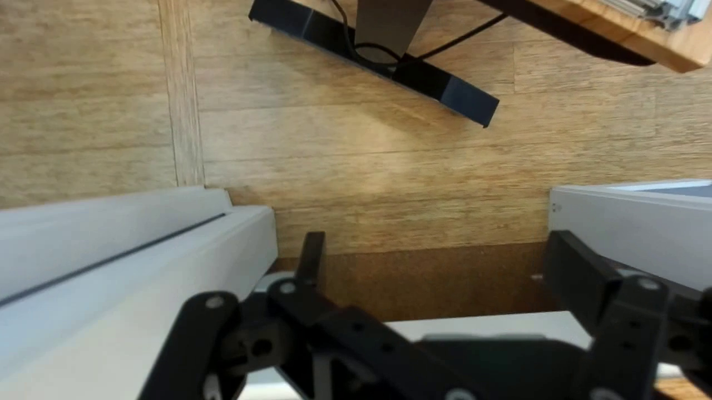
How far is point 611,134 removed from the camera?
110.7 centimetres

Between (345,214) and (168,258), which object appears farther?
(345,214)

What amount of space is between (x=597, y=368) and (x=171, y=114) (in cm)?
118.3

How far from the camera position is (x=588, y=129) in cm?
110.5

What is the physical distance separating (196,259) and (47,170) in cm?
86.2

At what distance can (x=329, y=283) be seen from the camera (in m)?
1.15

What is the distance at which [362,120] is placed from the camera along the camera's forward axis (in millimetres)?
1101

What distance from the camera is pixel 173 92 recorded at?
1085 millimetres

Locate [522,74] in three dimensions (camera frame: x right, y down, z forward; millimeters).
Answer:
(435, -345, 1089)

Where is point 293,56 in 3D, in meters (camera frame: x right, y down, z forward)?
(-0.172, -0.388, 1.081)

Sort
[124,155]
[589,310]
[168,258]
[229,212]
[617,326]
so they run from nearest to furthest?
1. [617,326]
2. [589,310]
3. [168,258]
4. [229,212]
5. [124,155]

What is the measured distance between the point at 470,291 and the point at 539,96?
1.860 feet

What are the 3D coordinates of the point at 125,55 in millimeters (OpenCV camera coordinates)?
(-612, -389, 1071)

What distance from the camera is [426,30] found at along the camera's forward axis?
1.05 metres

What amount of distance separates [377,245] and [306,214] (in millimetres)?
217

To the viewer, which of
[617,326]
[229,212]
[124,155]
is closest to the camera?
[617,326]

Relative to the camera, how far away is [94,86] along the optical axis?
1078 mm

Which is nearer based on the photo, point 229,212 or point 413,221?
point 229,212

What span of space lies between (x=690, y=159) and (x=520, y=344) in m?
1.34

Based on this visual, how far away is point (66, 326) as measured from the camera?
0.995 ft

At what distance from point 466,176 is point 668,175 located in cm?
55.0

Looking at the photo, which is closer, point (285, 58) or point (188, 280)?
point (188, 280)

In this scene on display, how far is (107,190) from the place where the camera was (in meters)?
1.11
